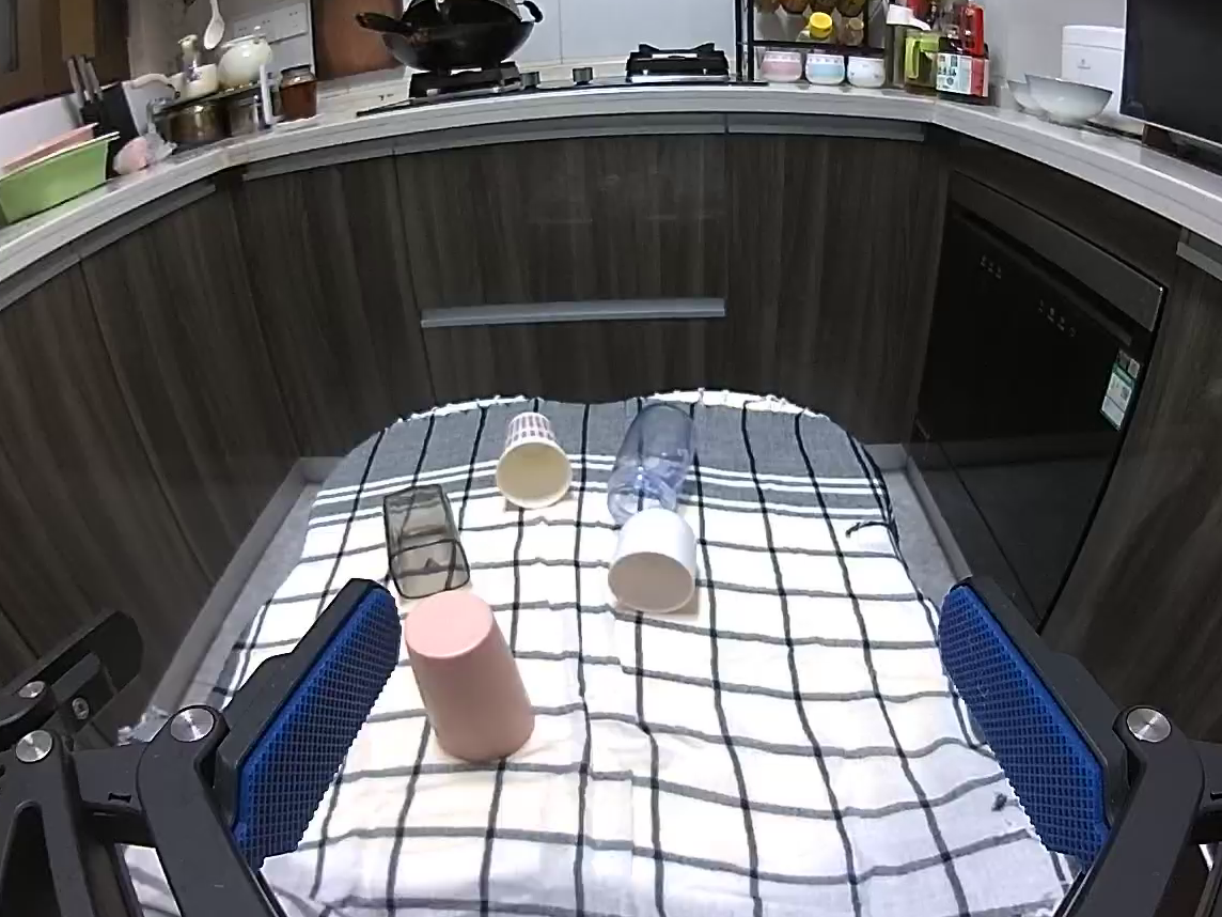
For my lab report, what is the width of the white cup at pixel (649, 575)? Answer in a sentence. I'd estimate 2.5 inches.
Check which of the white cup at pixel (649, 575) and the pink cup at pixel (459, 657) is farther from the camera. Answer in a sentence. It's the white cup.
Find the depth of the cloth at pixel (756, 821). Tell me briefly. 13.6 inches, roughly.
